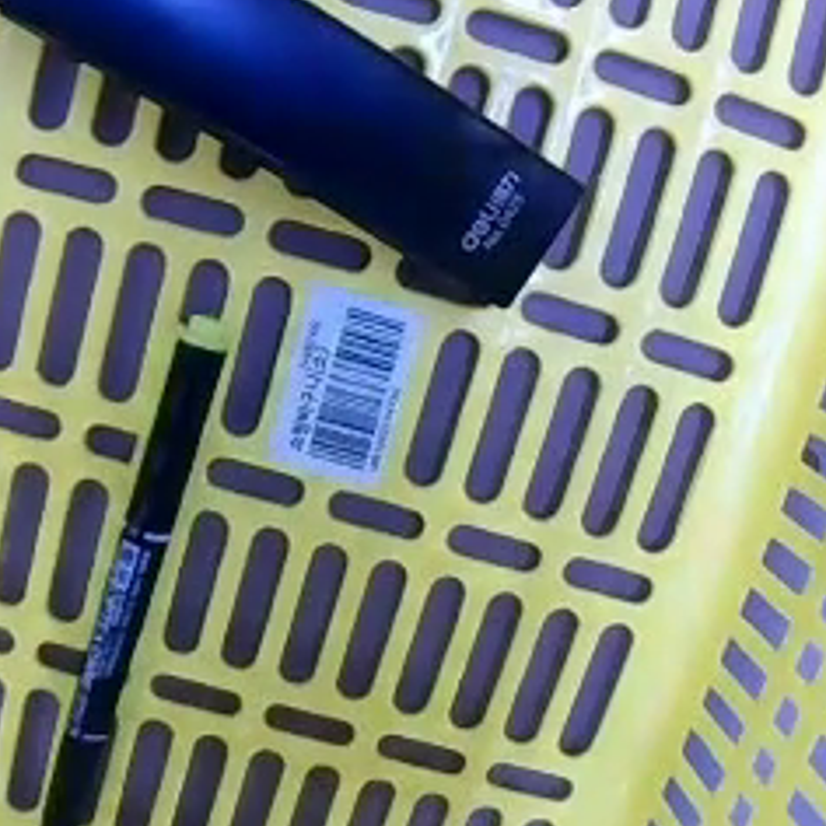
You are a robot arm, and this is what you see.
Check whether the barcode label @ [341, 393] measures more than 6 centimeters from side to side. True or false?

False

What's the span of the barcode label @ [341, 393] along its longest direction? Use a full sentence.

The actual length of the barcode label @ [341, 393] is close to 3.9 centimeters.

Please tell me the depth of the barcode label @ [341, 393] as seen from the camera. Use a full sentence.

From the lens, the barcode label @ [341, 393] is about 26.7 centimeters away.

